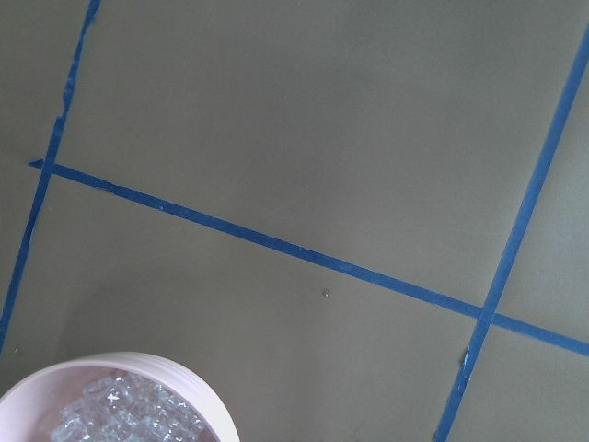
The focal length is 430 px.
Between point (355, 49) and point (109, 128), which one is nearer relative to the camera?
point (355, 49)

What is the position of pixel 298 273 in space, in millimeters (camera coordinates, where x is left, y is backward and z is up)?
(-3, -364, -46)

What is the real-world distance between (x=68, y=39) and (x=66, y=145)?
95 millimetres

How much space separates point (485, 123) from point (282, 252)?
196mm

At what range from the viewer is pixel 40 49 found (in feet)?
1.248

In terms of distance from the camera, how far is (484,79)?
341 mm

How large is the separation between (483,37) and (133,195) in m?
0.321

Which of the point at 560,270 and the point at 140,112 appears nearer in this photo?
the point at 560,270

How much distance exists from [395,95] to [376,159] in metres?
0.054

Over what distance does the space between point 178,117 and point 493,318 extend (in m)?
0.315

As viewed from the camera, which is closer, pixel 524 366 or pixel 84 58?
pixel 524 366

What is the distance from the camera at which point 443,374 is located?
35.5 centimetres

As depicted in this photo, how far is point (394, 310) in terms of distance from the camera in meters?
0.357

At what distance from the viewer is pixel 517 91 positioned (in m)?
0.339

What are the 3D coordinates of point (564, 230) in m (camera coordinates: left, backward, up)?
(-0.215, -0.340, -0.009)

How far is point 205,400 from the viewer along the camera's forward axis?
299 mm

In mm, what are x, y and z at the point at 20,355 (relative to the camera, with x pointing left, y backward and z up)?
(257, -396, -127)

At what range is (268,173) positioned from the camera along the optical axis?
1.191 ft

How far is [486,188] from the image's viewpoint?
34.5cm

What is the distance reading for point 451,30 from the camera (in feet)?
1.123

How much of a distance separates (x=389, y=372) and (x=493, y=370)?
0.084 metres
